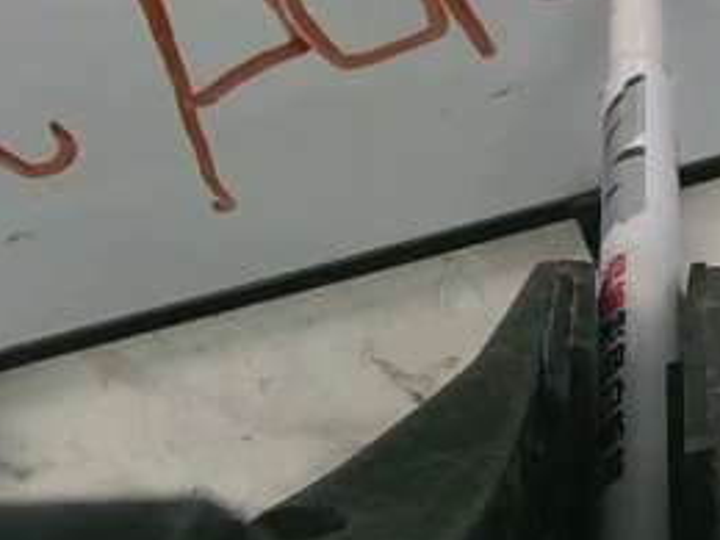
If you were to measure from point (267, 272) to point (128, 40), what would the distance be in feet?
0.196

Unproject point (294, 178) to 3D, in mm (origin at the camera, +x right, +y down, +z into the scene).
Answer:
(-11, -17, 227)

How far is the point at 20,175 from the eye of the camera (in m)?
0.226

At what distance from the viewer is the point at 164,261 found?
243mm

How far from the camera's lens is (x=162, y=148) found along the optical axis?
0.221m

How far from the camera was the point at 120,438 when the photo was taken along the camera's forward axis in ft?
0.932

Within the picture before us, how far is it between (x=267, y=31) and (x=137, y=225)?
52 millimetres

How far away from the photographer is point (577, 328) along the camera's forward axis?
12.5cm

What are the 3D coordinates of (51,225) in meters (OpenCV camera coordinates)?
(-0.053, -0.009, 0.236)

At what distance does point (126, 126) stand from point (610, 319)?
113 millimetres

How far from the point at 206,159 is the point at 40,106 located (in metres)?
0.027

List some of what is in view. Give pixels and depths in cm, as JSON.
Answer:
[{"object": "white marker", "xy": [630, 117], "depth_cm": 15.5}]

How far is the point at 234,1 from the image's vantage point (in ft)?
0.646

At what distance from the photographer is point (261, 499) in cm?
27.5

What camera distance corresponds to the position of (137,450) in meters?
0.283

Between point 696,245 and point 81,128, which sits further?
point 696,245
